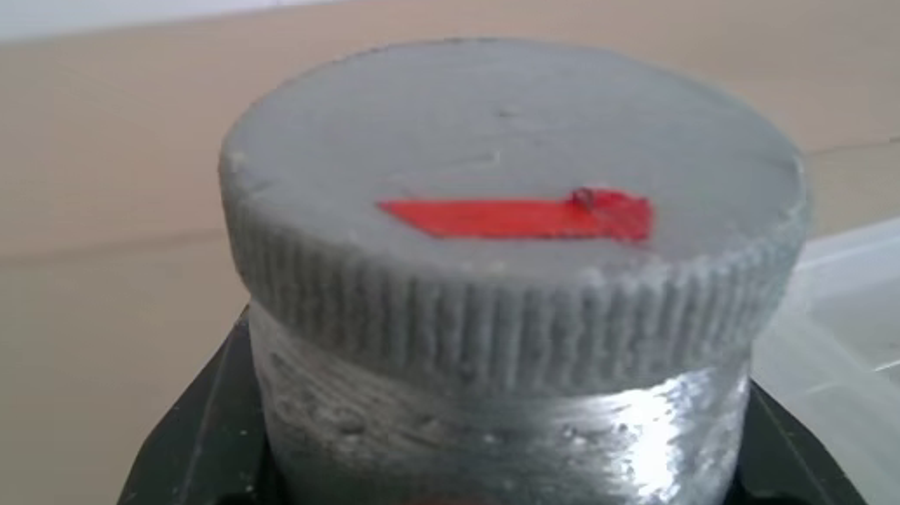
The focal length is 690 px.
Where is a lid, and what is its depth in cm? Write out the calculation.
Location: (510, 211)
Endpoints: (225, 216), (806, 216)
Size in pixels = 806 - 225 = 581 px
True size ≈ 4.7 cm
Depth = focal length · true size / size in pixels = 690 · 4.7 / 581 = 5.6 cm
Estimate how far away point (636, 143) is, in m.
0.06
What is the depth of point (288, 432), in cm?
6.0
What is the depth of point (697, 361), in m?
0.05
